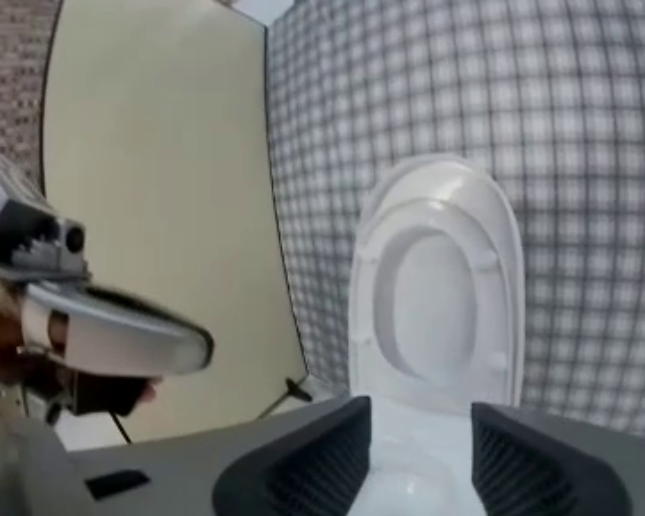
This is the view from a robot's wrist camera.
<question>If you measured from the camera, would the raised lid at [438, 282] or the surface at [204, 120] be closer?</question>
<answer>Should be the raised lid at [438, 282].</answer>
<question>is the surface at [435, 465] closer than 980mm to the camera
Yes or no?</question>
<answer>Yes</answer>
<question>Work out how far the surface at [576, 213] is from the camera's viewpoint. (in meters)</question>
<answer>Somewhere near 0.436m.</answer>
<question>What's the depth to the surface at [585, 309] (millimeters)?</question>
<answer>About 449mm.</answer>
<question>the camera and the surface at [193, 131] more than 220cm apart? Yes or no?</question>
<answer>No</answer>
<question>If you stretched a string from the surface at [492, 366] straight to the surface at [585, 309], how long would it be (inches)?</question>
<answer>Just about 13.8in.</answer>
